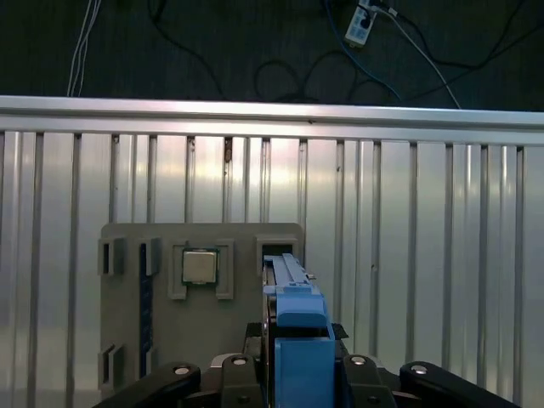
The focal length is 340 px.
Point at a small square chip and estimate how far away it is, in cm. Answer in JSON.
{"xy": [200, 266], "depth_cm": 33.4}
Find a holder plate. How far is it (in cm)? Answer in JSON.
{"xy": [120, 341], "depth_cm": 34.4}
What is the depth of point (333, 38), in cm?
120.9
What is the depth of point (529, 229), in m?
0.364
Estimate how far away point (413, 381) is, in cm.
10.4
